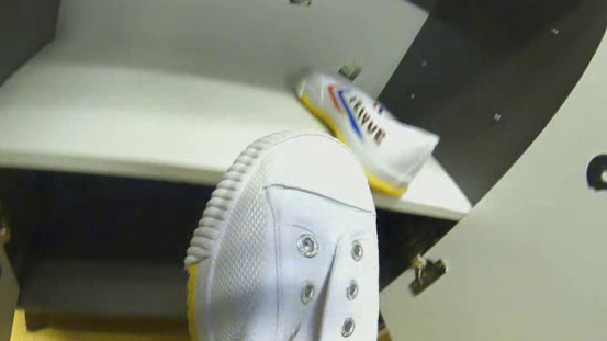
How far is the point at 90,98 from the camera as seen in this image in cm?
24.0

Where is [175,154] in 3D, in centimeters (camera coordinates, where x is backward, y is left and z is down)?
(-21.9, 8.3, -1.4)

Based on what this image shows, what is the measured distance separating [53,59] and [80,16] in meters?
0.10

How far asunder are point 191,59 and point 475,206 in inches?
14.10

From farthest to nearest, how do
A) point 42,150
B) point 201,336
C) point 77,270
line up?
point 77,270 → point 42,150 → point 201,336

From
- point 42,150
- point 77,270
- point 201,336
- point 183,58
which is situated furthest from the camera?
point 183,58

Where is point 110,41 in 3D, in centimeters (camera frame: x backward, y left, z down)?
(-35.8, 21.9, -19.4)

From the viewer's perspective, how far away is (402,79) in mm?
501

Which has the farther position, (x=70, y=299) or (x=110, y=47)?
(x=110, y=47)

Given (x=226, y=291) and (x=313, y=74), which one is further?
(x=313, y=74)

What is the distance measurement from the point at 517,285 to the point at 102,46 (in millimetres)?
510

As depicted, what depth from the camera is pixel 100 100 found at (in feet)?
0.79

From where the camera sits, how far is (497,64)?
34.5cm

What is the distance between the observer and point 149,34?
37.9 cm

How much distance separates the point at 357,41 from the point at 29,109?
41.8 cm

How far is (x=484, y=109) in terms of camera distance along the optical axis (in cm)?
35.8

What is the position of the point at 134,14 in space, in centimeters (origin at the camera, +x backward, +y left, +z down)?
(-35.5, 18.6, -22.8)

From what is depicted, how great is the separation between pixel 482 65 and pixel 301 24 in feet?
0.77

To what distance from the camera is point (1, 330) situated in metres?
0.16

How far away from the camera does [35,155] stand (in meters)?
0.17

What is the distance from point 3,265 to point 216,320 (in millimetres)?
203

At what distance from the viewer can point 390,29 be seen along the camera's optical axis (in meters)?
0.47
